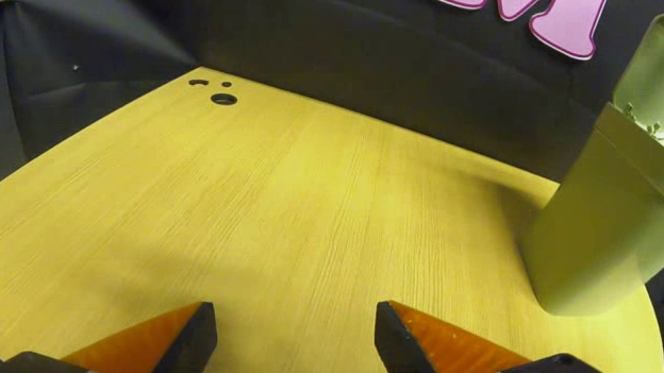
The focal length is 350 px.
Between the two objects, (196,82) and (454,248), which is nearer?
(454,248)

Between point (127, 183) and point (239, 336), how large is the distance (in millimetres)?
266

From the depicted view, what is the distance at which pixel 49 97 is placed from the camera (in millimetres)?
552

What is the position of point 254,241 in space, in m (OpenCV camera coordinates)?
(-0.087, 0.073, 0.379)

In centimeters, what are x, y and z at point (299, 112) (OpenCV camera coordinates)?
(-6.6, -17.6, 69.4)

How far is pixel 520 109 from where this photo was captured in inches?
23.88

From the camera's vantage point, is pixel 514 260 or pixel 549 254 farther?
pixel 514 260

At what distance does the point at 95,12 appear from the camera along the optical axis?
20.04 inches

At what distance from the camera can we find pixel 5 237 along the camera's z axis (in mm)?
239

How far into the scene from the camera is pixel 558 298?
371 mm

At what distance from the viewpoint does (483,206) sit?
0.583 meters

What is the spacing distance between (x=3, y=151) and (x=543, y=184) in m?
1.297

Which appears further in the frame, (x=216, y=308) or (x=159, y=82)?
(x=159, y=82)

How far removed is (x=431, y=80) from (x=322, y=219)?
38.8 centimetres

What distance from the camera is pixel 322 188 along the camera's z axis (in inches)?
19.84

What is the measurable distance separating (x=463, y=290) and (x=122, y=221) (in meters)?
0.424

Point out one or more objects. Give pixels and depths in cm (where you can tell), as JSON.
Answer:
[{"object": "wooden table", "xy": [250, 214], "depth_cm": 41.4}, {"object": "pale green garbage bin", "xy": [617, 214]}]

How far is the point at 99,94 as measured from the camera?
64.1 cm
